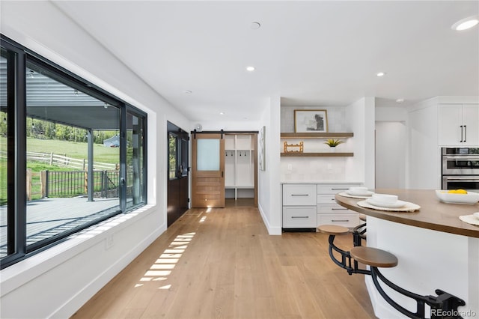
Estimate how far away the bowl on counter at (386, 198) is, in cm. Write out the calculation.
Opposite edges: (371, 197), (398, 200)
Physical span ≈ 16.5 cm
Apparent span = √((398 − 371)² + (200 − 197)²) = 27 px
Focal length ≈ 230 px
Depth = focal length × physical span ÷ apparent span = 230 × 16.5 ÷ 27 = 140.6 cm
